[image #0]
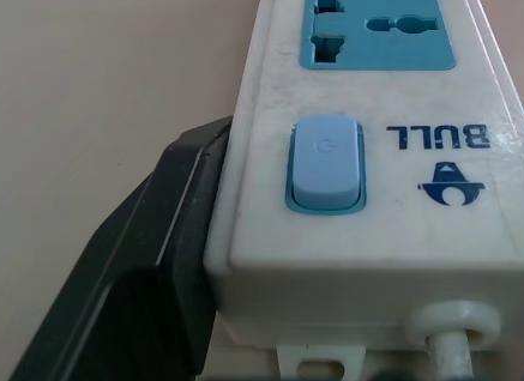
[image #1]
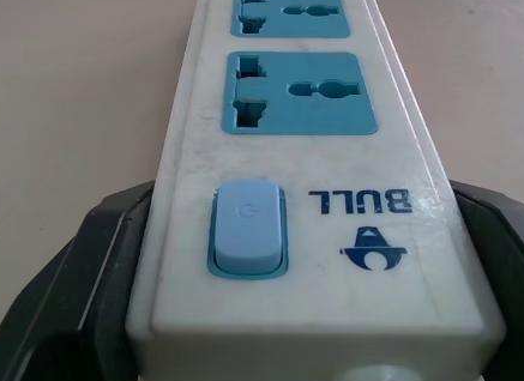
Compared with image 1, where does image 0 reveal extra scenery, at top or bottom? bottom
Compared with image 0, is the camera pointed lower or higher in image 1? higher
